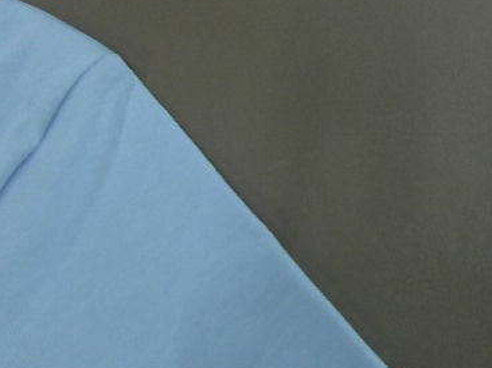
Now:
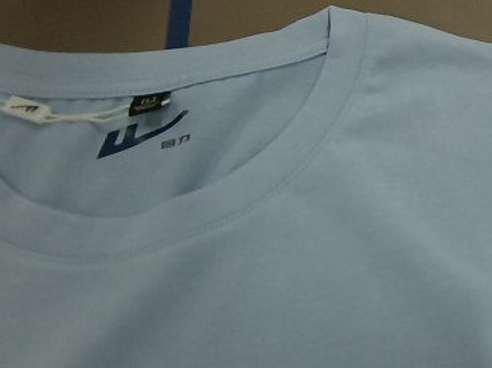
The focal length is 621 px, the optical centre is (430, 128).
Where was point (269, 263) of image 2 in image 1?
out of view
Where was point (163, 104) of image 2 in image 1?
out of view
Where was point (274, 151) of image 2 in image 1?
out of view
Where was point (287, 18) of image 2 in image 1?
out of view
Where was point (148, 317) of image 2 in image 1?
out of view
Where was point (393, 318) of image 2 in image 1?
out of view
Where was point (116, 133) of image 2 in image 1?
out of view
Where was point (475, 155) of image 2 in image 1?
out of view
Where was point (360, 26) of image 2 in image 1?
out of view
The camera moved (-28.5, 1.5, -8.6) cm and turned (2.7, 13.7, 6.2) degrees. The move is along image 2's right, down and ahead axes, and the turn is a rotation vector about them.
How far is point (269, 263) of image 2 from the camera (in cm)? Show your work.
In image 1: out of view, so can't triangulate
Depth by eye ~ 24.1 cm
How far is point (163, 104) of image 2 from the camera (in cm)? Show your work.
In image 1: out of view, so can't triangulate
Depth by eye ~ 27.1 cm
